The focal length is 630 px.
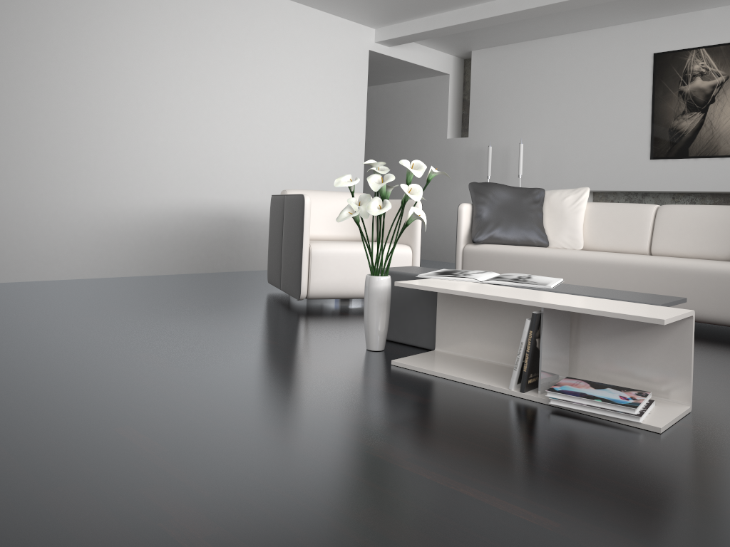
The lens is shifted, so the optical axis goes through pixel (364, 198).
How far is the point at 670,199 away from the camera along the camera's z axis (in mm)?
6014

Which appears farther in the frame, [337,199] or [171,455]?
[337,199]

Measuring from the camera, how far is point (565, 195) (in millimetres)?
4495

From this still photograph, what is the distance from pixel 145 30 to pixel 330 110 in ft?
6.47

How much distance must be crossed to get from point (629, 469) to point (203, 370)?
1.39 meters

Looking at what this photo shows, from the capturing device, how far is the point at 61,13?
4.39 metres

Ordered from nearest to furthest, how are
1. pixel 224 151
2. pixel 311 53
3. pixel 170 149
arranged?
pixel 170 149 → pixel 224 151 → pixel 311 53

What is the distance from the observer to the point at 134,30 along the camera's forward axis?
15.6 ft

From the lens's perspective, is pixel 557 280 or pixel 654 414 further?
pixel 557 280

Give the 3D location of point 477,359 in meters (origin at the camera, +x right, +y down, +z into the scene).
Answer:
(0.44, 0.63, 2.45)

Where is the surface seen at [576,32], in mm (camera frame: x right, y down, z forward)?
(2174, -1707, 6456)

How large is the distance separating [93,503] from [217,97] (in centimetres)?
440

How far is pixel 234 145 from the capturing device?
543 centimetres

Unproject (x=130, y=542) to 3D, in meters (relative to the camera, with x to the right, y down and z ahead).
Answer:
(-0.40, 0.59, 1.07)

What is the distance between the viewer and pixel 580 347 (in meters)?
2.18

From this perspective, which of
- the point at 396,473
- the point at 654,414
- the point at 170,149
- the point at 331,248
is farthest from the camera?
the point at 170,149

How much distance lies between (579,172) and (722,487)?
5.25 metres

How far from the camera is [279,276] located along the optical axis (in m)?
4.03

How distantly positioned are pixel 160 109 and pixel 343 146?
1.99 meters

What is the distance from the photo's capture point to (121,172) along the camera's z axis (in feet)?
15.5

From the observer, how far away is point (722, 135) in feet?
17.9

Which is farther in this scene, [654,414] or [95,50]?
[95,50]

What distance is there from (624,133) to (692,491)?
519 centimetres
